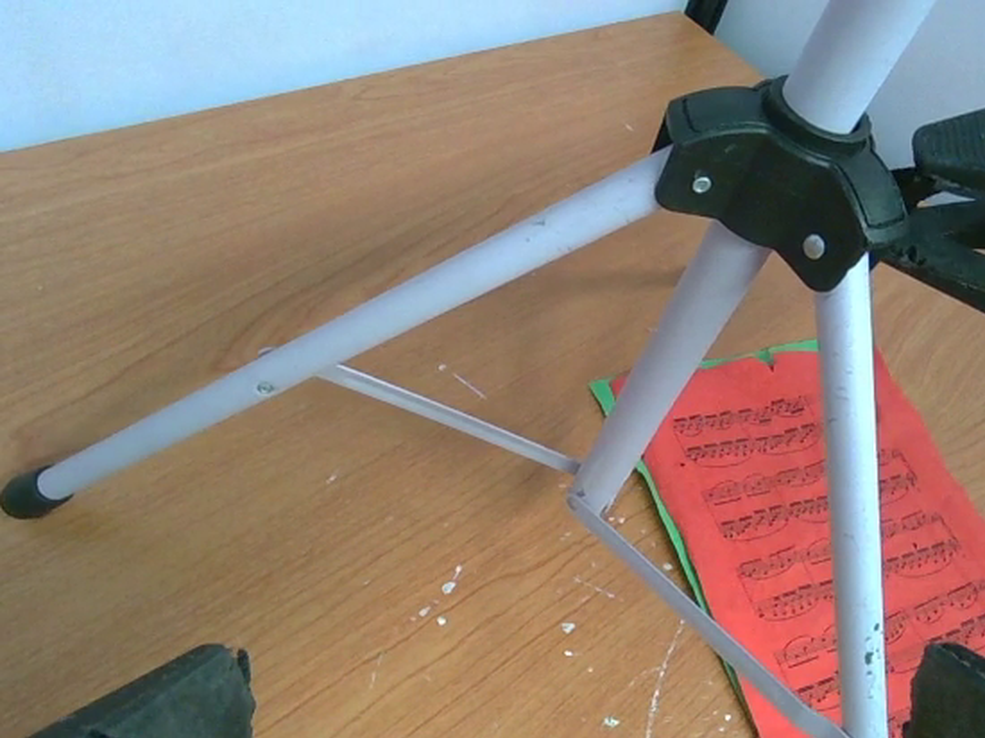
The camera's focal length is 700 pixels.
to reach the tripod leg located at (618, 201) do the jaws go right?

yep

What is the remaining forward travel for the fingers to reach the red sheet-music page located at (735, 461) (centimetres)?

29.4 cm

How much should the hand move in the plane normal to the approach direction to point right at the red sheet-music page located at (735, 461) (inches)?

right 3.7 in, down 4.5 in

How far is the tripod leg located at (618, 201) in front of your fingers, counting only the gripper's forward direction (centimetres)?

11.5 cm

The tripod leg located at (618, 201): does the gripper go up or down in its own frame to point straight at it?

up

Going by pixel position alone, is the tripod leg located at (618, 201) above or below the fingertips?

above

